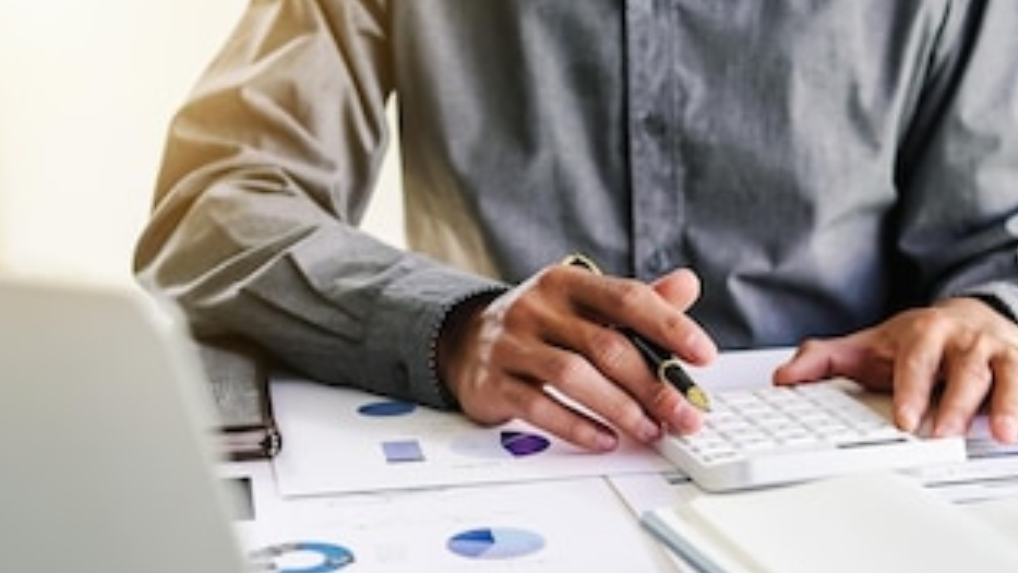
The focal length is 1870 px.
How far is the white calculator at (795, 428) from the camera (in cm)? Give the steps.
Endpoints: (678, 471), (959, 438)
True size ≈ 15.7 cm
Size in the image = √((959 - 678)² + (471 - 438)²) = 283 px
Depth = focal length × true size / size in the image = 1870 × 15.7 / 283 = 103.7 cm
